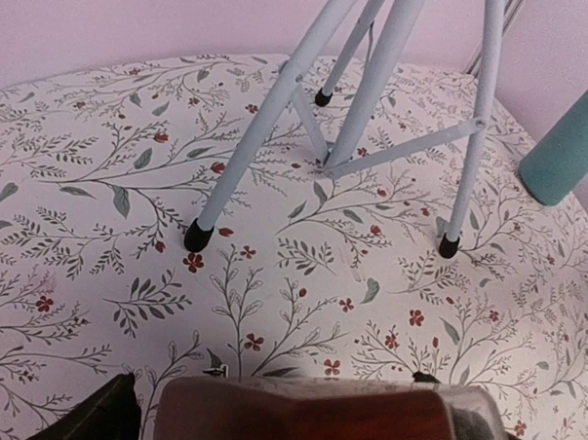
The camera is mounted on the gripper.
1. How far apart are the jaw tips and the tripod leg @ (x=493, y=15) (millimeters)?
234
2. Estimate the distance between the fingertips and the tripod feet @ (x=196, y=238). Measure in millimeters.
176
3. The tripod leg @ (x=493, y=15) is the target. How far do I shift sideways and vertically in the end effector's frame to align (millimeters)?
right: 135, up: 145
